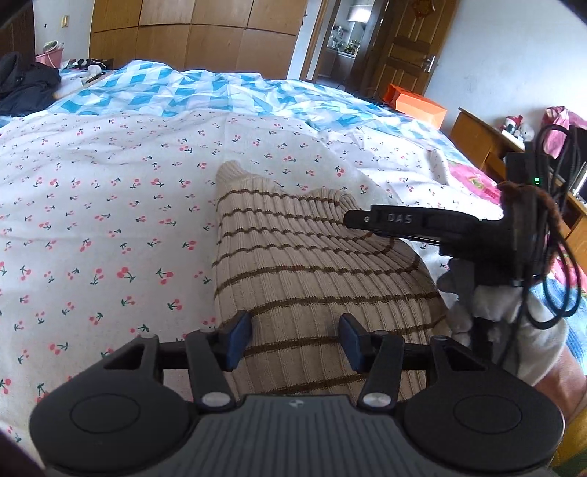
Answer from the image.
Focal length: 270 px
> What's the camera depth reading for the spot at pixel (x=280, y=295), in centimetres? Answer in a sentence.
The camera sees the spot at pixel (x=280, y=295) at a depth of 15.9 cm.
> The spot at pixel (x=280, y=295) is how far from the spot at pixel (x=401, y=254), in centimetres? Answer in a sentence.
The spot at pixel (x=401, y=254) and the spot at pixel (x=280, y=295) sit about 12.8 cm from each other.
> What margin of depth does the spot at pixel (x=401, y=254) have over the spot at pixel (x=455, y=264), in centimetres? Answer in a sentence.
The distance from the camera to the spot at pixel (x=401, y=254) exceeds that to the spot at pixel (x=455, y=264) by 4.3 cm.
> Distance of the spot at pixel (x=200, y=72) from the lens, in centimetres? Answer in a sentence.
From the look of it, the spot at pixel (x=200, y=72) is 80.3 cm from the camera.
> What's the z-distance of the spot at pixel (x=223, y=383) from the camera, in centimetres? Answer in a sentence.
The spot at pixel (x=223, y=383) is at a depth of 6.6 cm.
